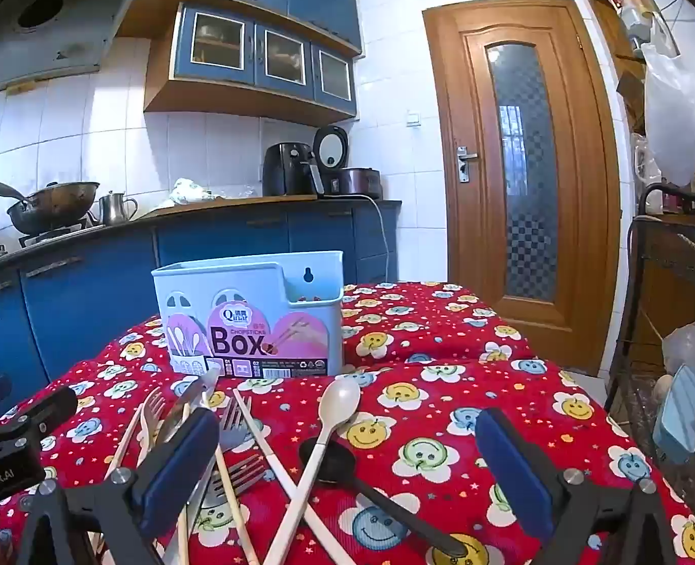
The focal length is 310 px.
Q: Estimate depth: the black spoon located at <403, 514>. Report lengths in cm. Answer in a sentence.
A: The black spoon located at <403, 514> is at a depth of 10.5 centimetres.
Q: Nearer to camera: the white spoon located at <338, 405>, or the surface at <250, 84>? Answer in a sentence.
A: Between the white spoon located at <338, 405> and the surface at <250, 84>, the one that comes first in depth is the white spoon located at <338, 405>.
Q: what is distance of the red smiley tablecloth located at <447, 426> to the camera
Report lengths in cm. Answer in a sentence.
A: The distance between the camera and the red smiley tablecloth located at <447, 426> comes out to 18.4 centimetres.
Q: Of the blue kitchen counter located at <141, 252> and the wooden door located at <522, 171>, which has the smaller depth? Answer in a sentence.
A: Comparing the blue kitchen counter located at <141, 252> with the wooden door located at <522, 171>, the nearer to the camera is the blue kitchen counter.
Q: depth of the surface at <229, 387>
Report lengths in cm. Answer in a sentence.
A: The surface at <229, 387> appears at a camera distance of 25.3 centimetres.
